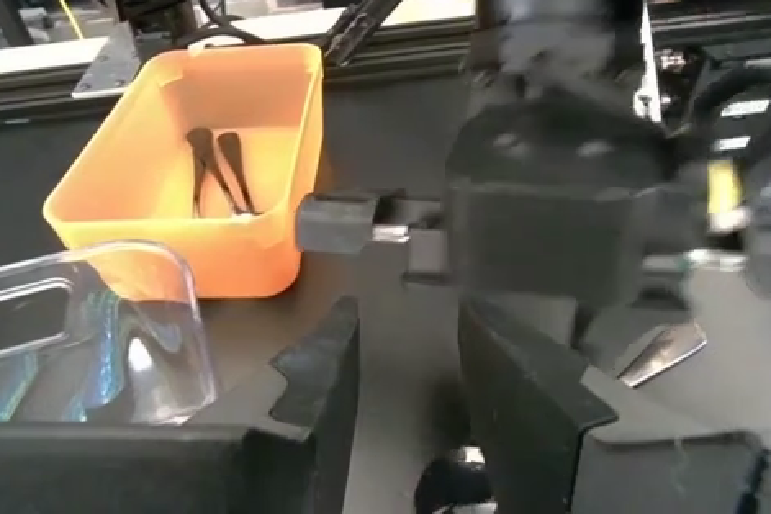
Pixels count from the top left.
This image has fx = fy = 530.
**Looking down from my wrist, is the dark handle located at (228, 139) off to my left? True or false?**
True.

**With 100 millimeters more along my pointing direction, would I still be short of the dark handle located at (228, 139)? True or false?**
True.

